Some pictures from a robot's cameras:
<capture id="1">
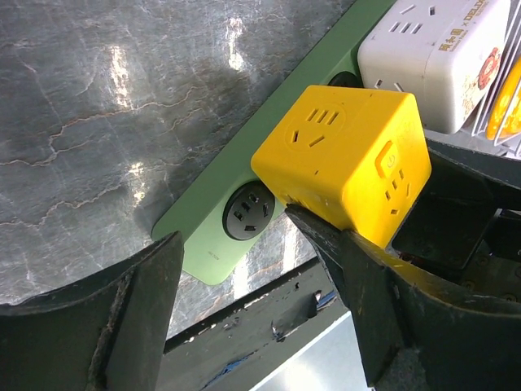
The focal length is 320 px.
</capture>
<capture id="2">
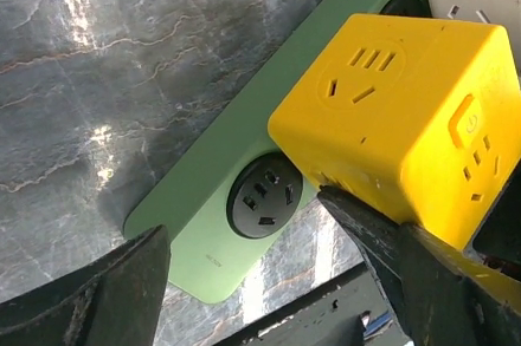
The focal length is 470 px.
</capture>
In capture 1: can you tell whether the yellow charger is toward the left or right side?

Right

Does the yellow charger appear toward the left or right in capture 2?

Right

